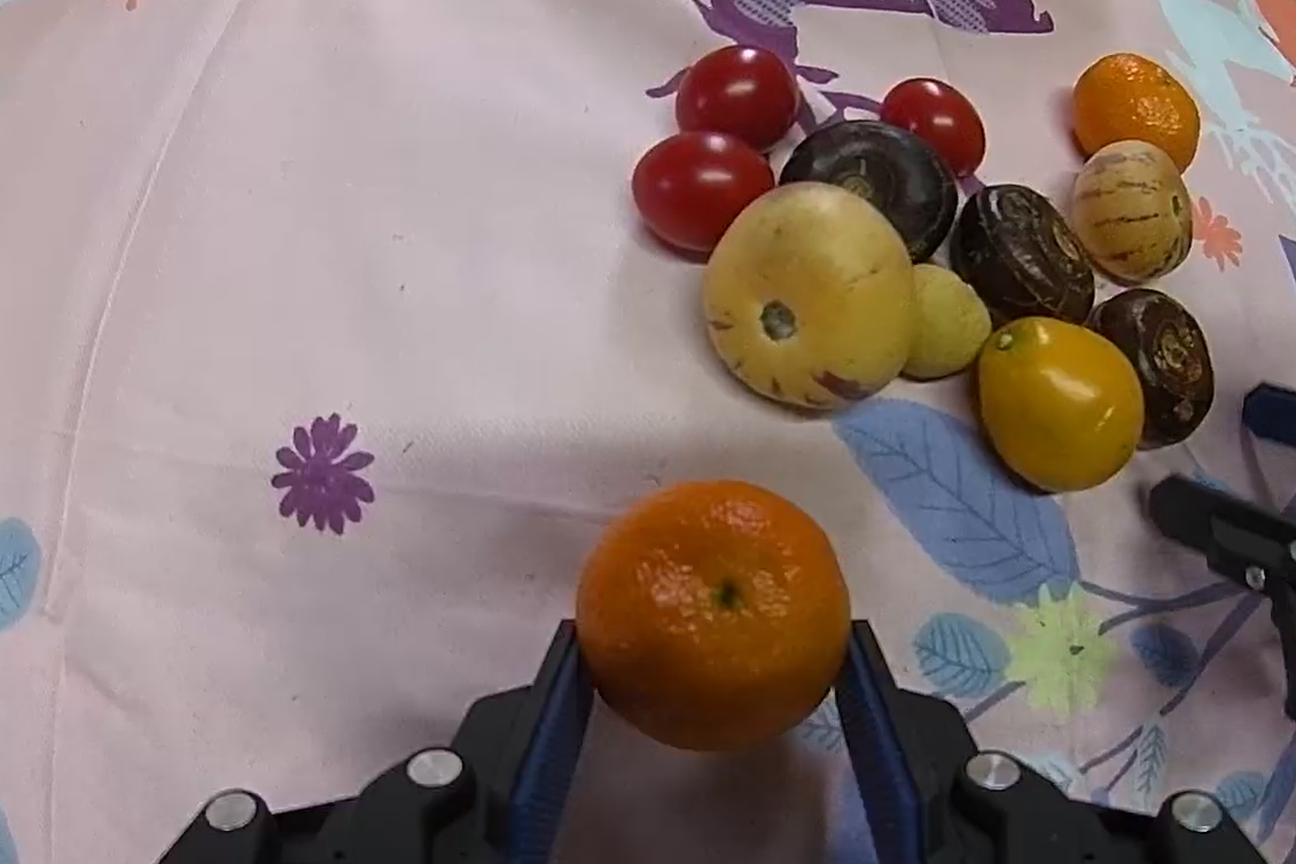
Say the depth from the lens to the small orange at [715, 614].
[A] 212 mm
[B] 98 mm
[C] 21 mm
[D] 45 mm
[B] 98 mm
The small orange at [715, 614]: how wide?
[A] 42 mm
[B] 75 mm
[A] 42 mm
